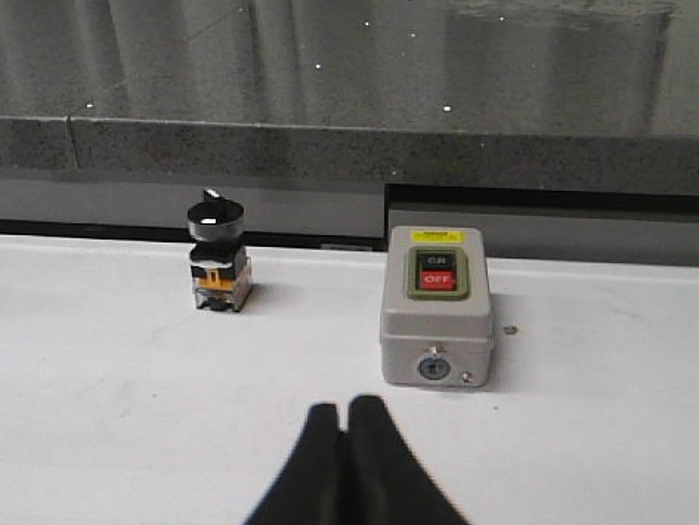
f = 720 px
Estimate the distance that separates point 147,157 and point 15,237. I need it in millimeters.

137 millimeters

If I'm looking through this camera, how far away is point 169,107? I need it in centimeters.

53.3 centimeters

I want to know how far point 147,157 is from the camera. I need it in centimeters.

51.8 centimeters

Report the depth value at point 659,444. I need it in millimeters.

362 millimeters

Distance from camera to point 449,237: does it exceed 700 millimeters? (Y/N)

N

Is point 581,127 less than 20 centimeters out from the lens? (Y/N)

N

